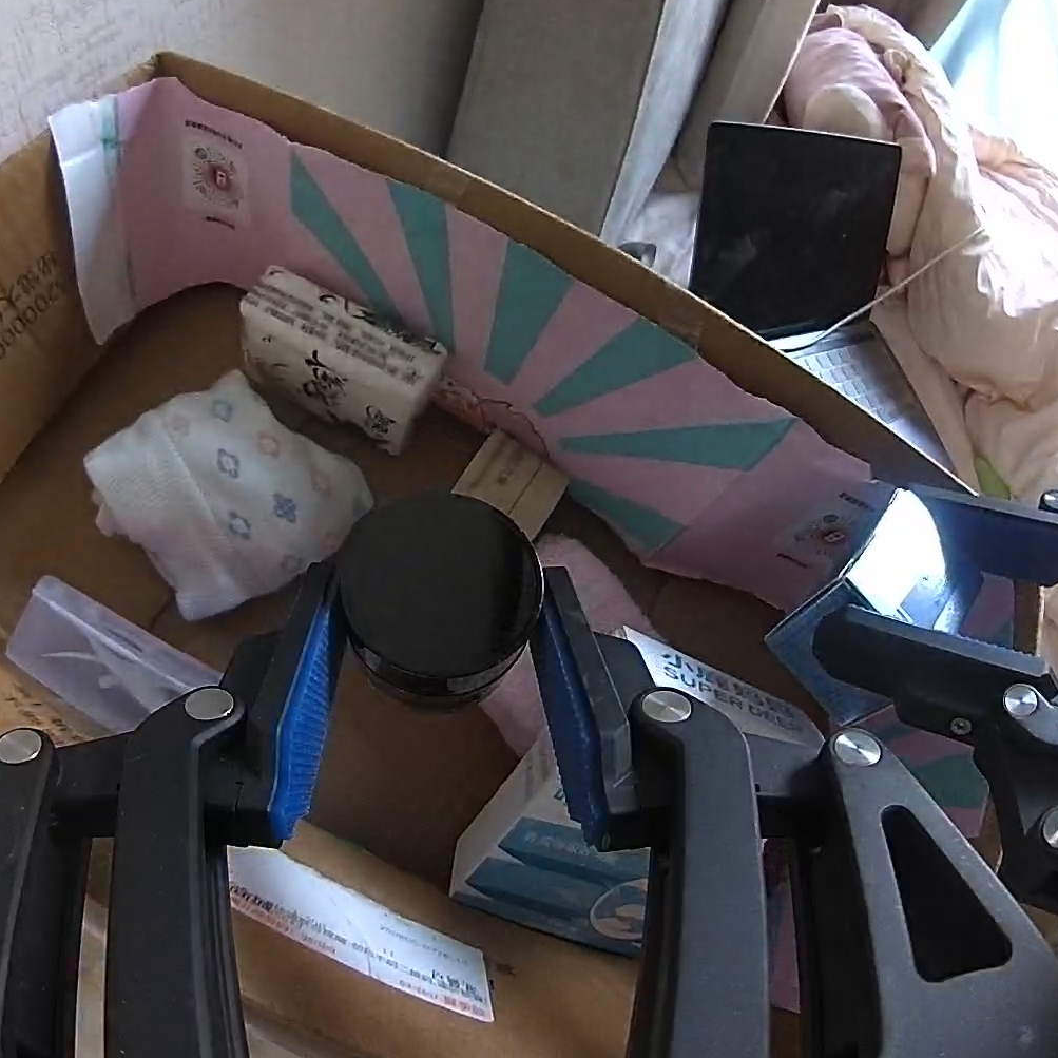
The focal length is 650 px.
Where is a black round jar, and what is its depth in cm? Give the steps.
Location: (438, 602)
Opposite edges: (347, 629), (540, 568)
Size in the image = sqrt((540 - 347)^2 + (629 - 568)^2) = 202 px
Real size ≈ 3.6 cm
Distance = focal length * real size / size in the image = 650 * 3.6 / 202 = 11.6 cm
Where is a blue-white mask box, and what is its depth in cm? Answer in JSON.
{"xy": [555, 841], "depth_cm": 14.6}
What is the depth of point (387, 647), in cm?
10.6
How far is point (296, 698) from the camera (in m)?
0.085
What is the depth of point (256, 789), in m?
0.068
